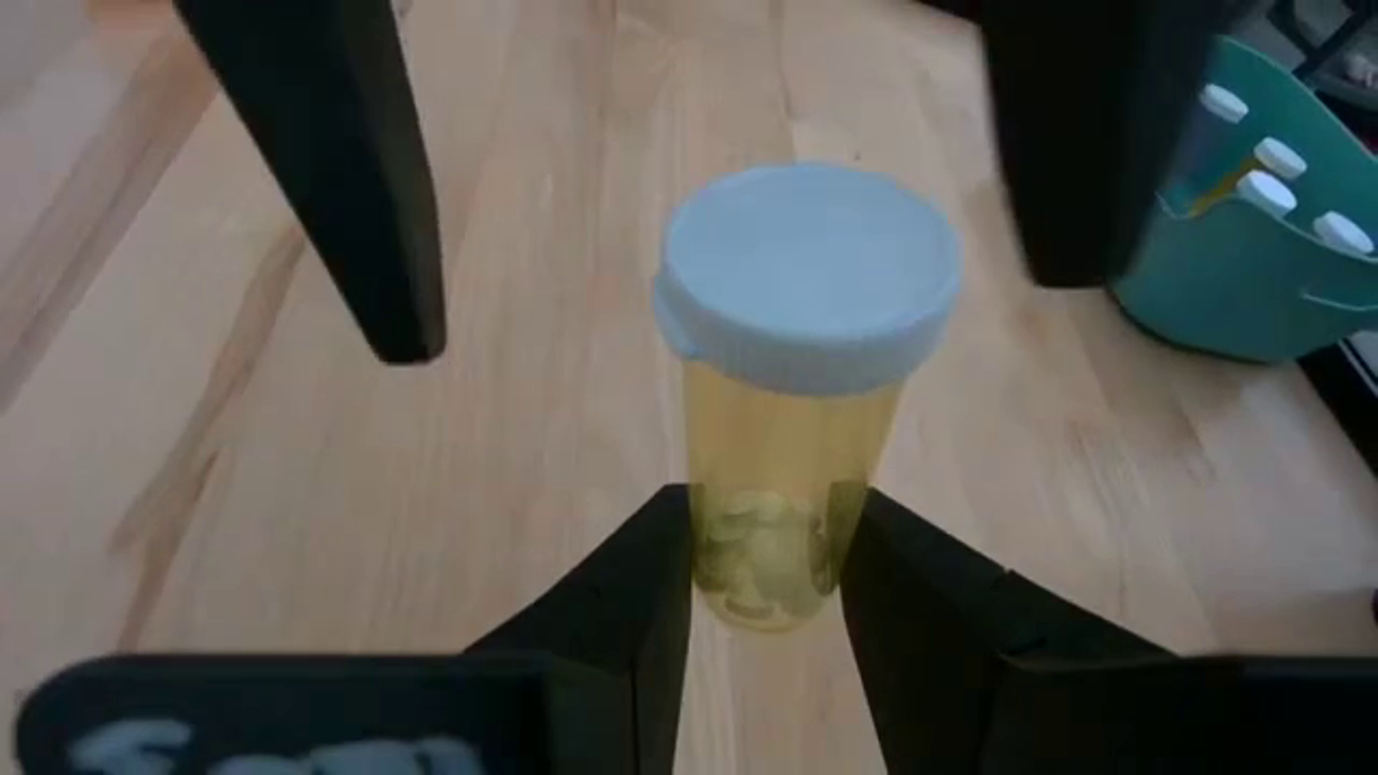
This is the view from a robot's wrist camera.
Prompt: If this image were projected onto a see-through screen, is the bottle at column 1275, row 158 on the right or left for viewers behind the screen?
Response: left

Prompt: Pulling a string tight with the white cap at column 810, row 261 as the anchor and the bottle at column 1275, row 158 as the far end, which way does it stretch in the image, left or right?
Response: right

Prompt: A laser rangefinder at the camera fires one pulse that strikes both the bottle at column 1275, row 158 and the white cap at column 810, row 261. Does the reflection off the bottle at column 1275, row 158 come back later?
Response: yes

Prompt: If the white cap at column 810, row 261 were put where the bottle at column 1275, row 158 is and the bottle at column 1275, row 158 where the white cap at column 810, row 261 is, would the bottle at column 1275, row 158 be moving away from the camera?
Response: no

